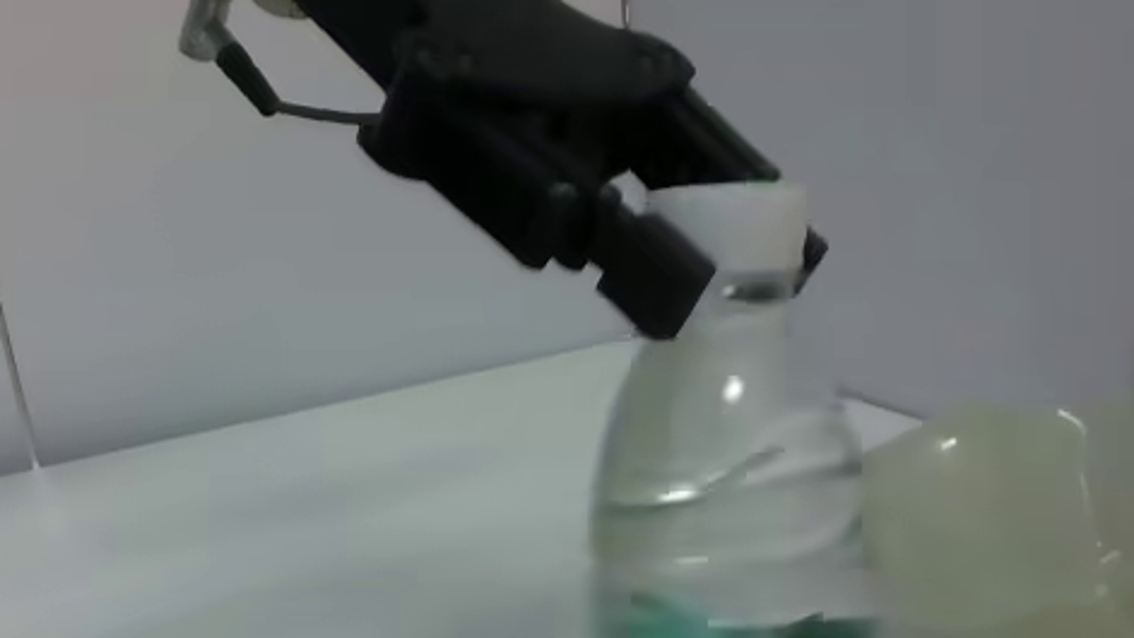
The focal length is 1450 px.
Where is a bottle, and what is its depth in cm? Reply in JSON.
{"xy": [733, 591], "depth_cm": 29.7}
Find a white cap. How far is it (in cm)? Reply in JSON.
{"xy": [745, 227], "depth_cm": 29.6}
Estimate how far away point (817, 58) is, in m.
0.733
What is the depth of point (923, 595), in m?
0.476
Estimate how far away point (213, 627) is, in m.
0.596
